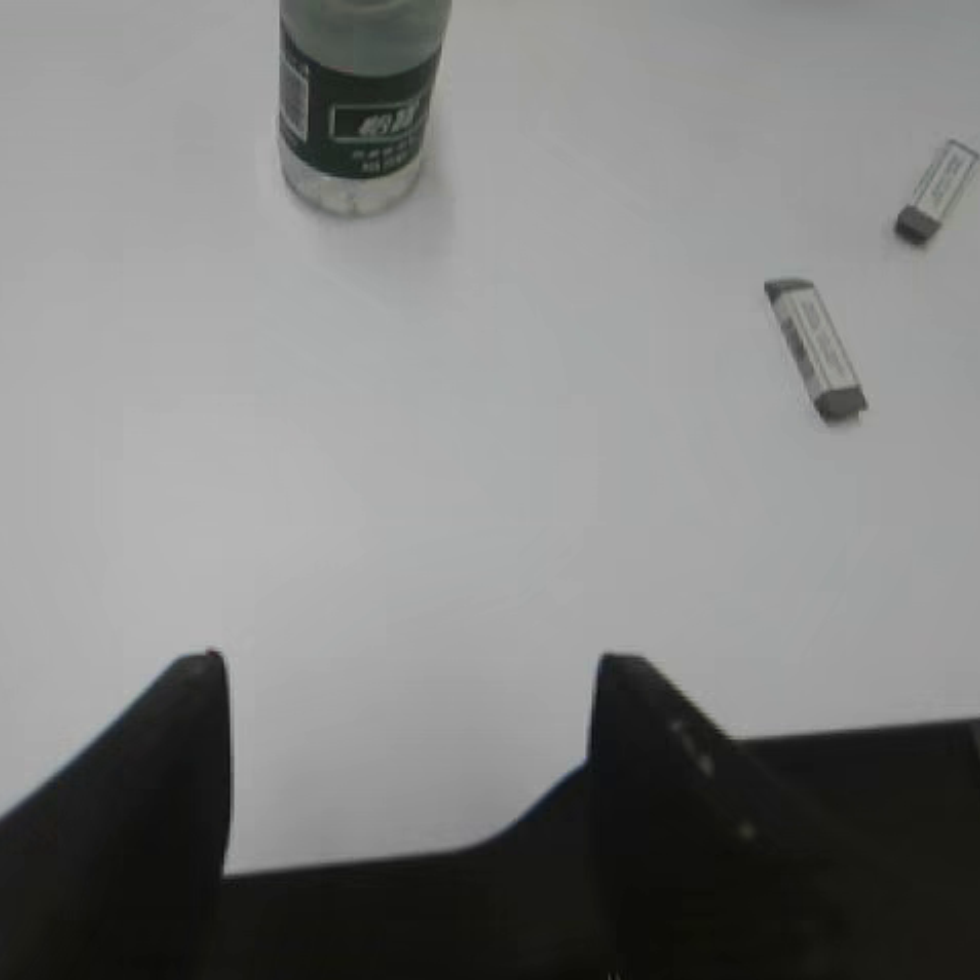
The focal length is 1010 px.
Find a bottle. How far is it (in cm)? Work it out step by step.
Position in the image: (360, 60)
Opposite edges: (280, 105), (428, 108)
Apparent size = √((428 − 280)² + (108 − 105)²) = 148 px
Physical size ≈ 5.4 cm
Depth = focal length × physical size ÷ apparent size = 1010 × 5.4 ÷ 148 = 36.9 cm
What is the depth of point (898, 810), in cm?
33.8
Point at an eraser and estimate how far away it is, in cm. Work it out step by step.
Position in the image: (800, 309)
Opposite edges: (788, 280), (847, 418)
Apparent size = √((847 − 788)² + (418 − 280)²) = 150 px
Physical size ≈ 6.2 cm
Depth = focal length × physical size ÷ apparent size = 1010 × 6.2 ÷ 150 = 41.7 cm
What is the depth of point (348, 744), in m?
0.33
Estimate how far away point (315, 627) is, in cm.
34.0
